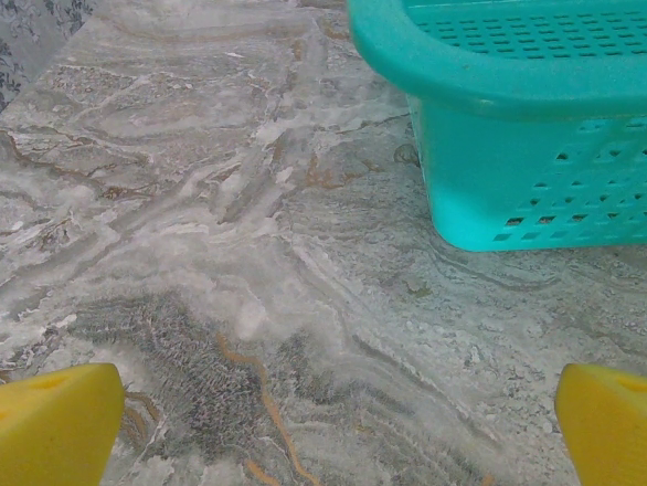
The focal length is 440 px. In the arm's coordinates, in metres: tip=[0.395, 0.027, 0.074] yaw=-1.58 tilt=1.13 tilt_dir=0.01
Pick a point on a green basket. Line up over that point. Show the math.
Green basket: at (537, 70)
Spot straight below the gripper: (344, 449)
Error right in the image ≈ 0.037 m
Error up in the image ≈ 0.039 m
Image right, in the arm's axes = (cos(yaw), sin(yaw)) = (cos(-1.58), sin(-1.58)) = (-0.009, -1.000)
Image up, in the arm's axes = (-sin(yaw), cos(yaw)) = (1.000, -0.009)
Move = error right × image right + error up × image up = 0.037 × (-0.009, -1.000) + 0.039 × (1.000, -0.009) = (0.039, -0.037) m
Goal = tip + move = (0.395, 0.027) + (0.039, -0.037) = (0.434, -0.010) m
Distance to move = √(0.039² + (-0.037)²) = 0.054 m
Lined up already (within 0.02 m)? 0.054 ≥ 0.02, so no
